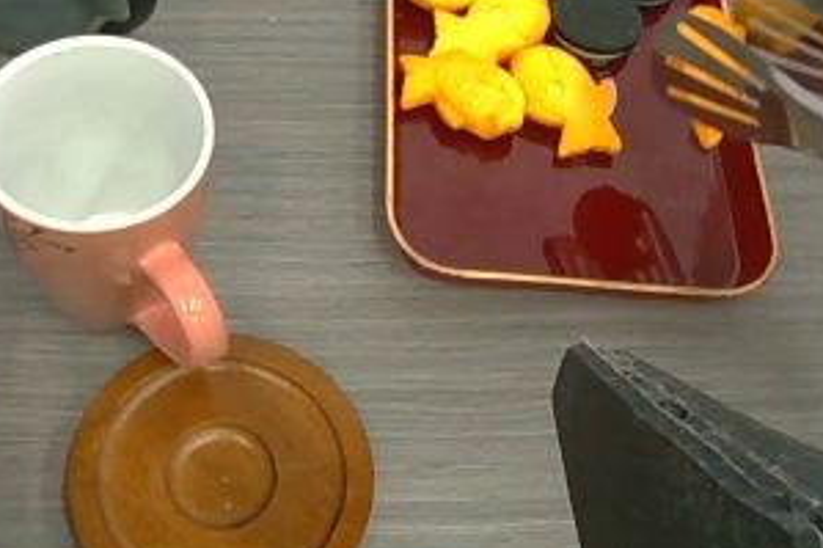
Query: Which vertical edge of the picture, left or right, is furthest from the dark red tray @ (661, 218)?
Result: left
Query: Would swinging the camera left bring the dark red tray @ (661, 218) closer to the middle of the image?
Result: no
